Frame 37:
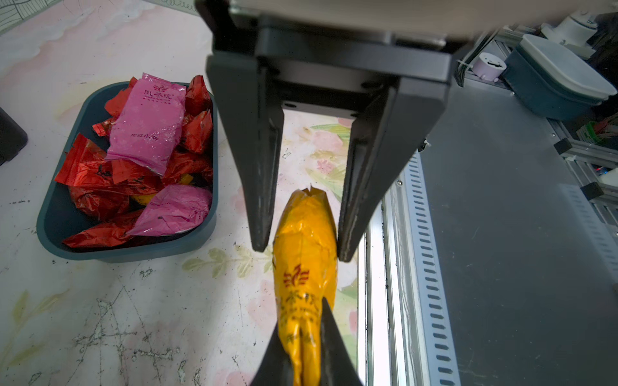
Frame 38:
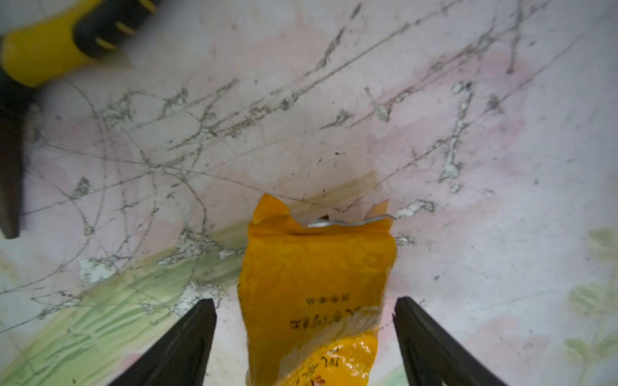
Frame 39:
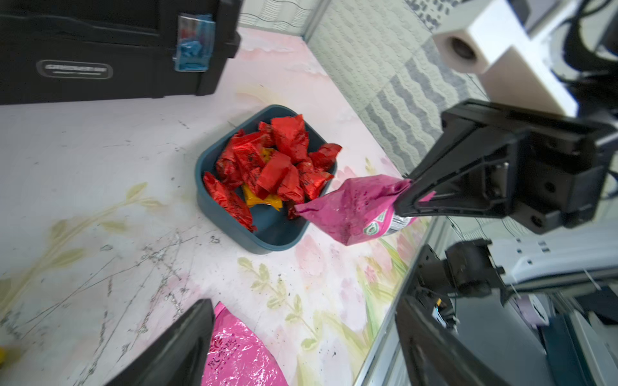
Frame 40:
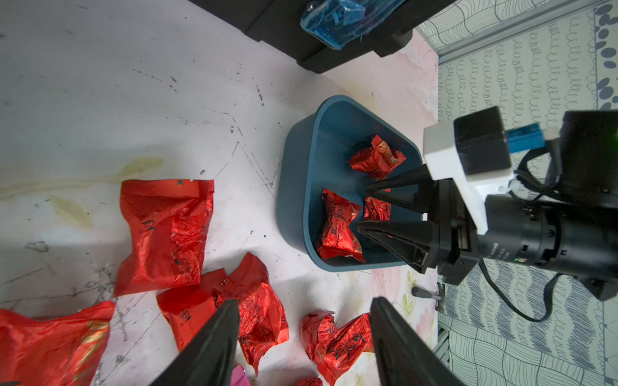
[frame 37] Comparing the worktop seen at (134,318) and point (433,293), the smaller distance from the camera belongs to the worktop seen at (134,318).
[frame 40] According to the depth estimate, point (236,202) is 21 cm from the camera.
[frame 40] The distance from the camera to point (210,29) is 20 cm.
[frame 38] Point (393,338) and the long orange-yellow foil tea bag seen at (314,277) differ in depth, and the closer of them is the long orange-yellow foil tea bag seen at (314,277).
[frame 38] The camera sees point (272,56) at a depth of 9 cm.
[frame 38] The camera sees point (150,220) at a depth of 10 cm.
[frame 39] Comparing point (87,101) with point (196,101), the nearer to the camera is point (87,101).
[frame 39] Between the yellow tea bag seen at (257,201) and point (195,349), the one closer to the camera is point (195,349).
